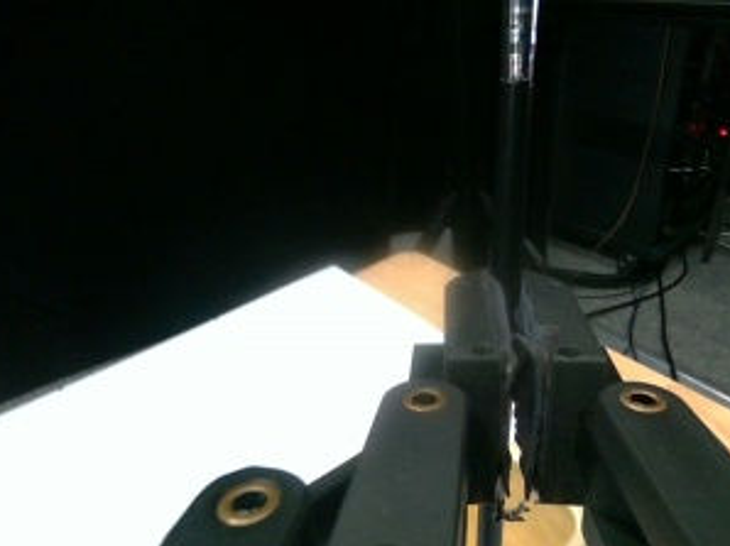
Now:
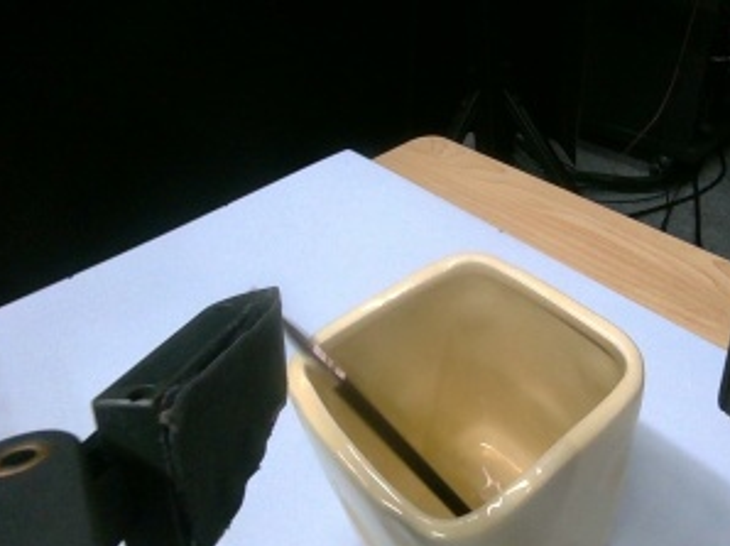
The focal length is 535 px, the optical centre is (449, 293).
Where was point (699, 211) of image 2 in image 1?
[664, 308]
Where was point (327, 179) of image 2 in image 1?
[312, 298]
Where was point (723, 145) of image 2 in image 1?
[684, 245]
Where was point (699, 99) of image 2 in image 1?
[659, 205]
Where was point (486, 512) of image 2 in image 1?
out of view
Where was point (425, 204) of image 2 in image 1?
[405, 325]
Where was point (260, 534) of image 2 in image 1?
out of view
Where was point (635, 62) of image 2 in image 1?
[600, 170]
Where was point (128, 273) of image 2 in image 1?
[119, 387]
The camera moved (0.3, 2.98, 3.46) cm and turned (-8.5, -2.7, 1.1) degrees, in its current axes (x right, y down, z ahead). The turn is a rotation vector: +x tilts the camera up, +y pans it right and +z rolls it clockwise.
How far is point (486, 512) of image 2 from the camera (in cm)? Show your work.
In image 1: out of view, so can't triangulate
Estimated depth ≈ 11.8 cm
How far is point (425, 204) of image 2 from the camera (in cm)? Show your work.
In image 1: (405, 325)
Lens distortion: small
Without the rotation = (405, 325) rotated by (8.5, 2.7, -1.1) degrees = (430, 246)
Disparity in y = 246 - 204 = 42 px
Pixels from centre = 246 - 293 = -47 px
Depth = (focal length × move down - pixels from centre × move ahead) / disparity = (535 × 2.98 - (-47) × 3.46) / 42 = (1594.3 - (-162.62)) / 42 = 1756.92 / 42 = 41.8 cm
